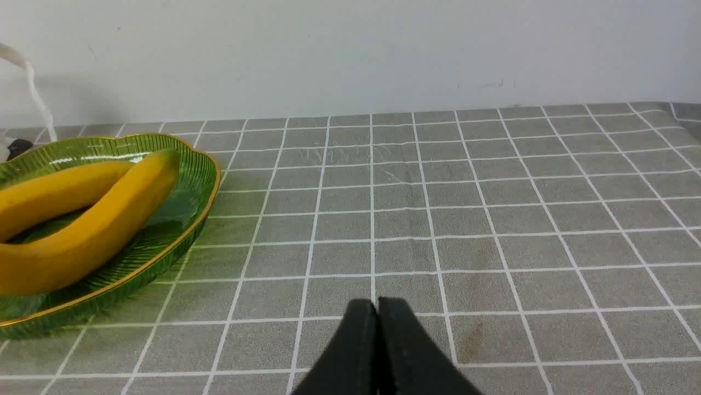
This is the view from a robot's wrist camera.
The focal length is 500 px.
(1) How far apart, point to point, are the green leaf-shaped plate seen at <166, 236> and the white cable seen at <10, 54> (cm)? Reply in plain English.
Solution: The segment joining the green leaf-shaped plate seen at <166, 236> and the white cable seen at <10, 54> has a length of 27.9cm.
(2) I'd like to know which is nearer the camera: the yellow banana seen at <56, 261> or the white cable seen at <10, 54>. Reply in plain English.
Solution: Comparing how far the yellow banana seen at <56, 261> and the white cable seen at <10, 54> are from the camera, the nearer is the yellow banana.
